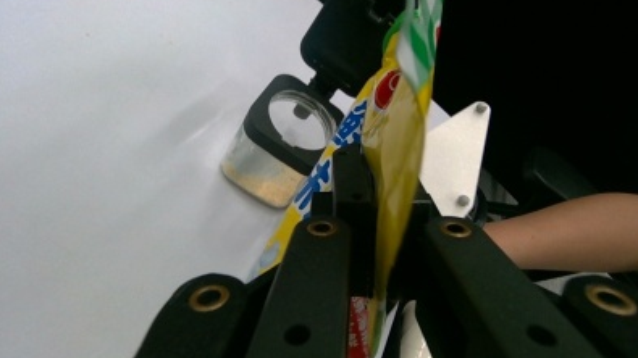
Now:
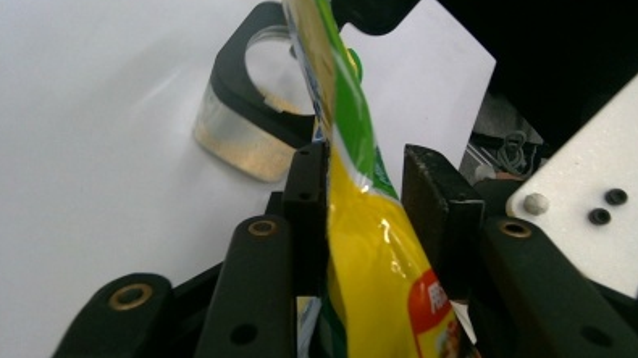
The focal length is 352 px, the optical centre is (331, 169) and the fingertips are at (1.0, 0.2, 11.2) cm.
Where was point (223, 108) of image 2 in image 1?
[250, 146]
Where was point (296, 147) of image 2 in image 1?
[304, 174]
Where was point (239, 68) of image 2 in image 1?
[266, 116]
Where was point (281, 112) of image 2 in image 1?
[294, 147]
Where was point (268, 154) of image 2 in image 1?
[279, 182]
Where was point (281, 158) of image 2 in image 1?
[289, 185]
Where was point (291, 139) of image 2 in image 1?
[301, 167]
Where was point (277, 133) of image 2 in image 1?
[290, 162]
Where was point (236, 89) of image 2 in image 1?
[263, 130]
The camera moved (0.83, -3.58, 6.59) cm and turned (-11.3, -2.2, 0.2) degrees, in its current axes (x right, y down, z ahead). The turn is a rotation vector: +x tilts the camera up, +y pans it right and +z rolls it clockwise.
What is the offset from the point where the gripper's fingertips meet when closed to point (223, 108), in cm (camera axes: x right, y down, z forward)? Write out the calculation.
Same point in image 1: (250, 146)
Lens distortion: small
With the camera's turn undone = (250, 146) rotated by (11.3, 2.2, -0.2) degrees = (262, 75)
Parallax in x = 262 − 223 = 39 px
Pixels from centre = 262 − 331 = -69 px
Depth = (focal length × move right − pixels from centre × move ahead) ÷ parallax = (352 × 0.83 − (-69) × 6.59) ÷ 39 = (292.16 − (-454.71)) ÷ 39 = 746.87 ÷ 39 = 19.2 cm
Right of the camera = (x − centre x) × depth ÷ focal length = (223 − 331) × 19.2 ÷ 352 = -5.9 cm
Down from the camera = (y − centre y) × depth ÷ focal length = (108 − 169) × 19.2 ÷ 352 = -3.3 cm
From the fingertips = (right, down, depth) − fingertips = (-5.9, -3.3, 19.2) − (1.0, 0.2, 11.2) = (-6.9, -3.5, 8.0) cm
If I closed now, would that point be between the fingertips? no
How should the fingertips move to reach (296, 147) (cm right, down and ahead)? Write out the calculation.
Same point in image 1: (304, 174)
Lens distortion: small
With the camera's turn undone = (304, 174) rotated by (11.3, 2.2, -0.2) degrees = (317, 104)
Parallax in y = 104 − 147 = -43 px
Pixels from centre = 104 − 169 = -65 px
Depth = (focal length × move down − pixels from centre × move ahead) ÷ parallax = (352 × (-3.58) − (-65) × 6.59) ÷ (-43) = (-1260.16 − (-428.35)) ÷ (-43) = -831.81 ÷ (-43) = 19.3 cm
Right of the camera = (x − centre x) × depth ÷ focal length = (296 − 331) × 19.3 ÷ 352 = -1.9 cm
Down from the camera = (y − centre y) × depth ÷ focal length = (147 − 169) × 19.3 ÷ 352 = -1.2 cm
From the fingertips = (right, down, depth) − fingertips = (-1.9, -1.2, 19.3) − (1.0, 0.2, 11.2) = (-2.9, -1.4, 8.1) cm
If I closed now, would that point be between the fingertips? no
